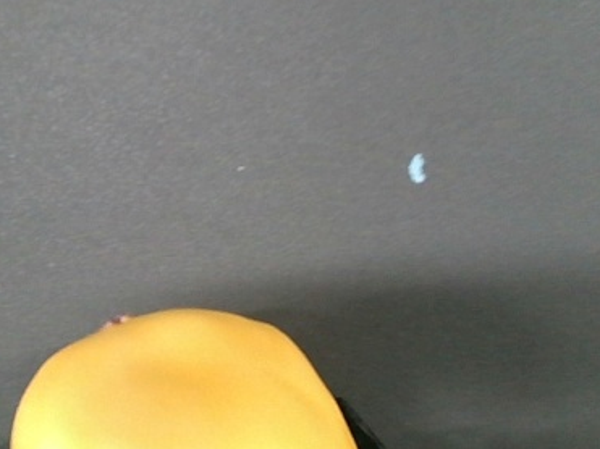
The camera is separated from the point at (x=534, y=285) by 16.4 centimeters.
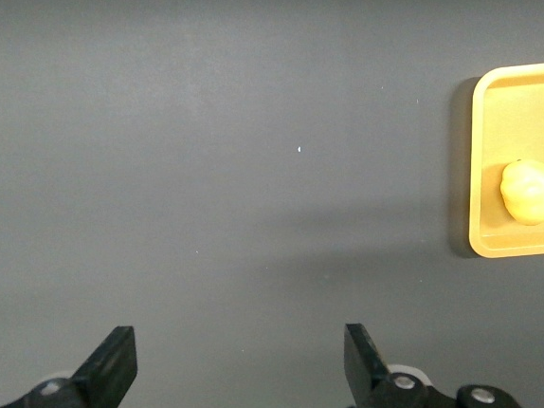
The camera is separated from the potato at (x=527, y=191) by 49.5 centimeters.
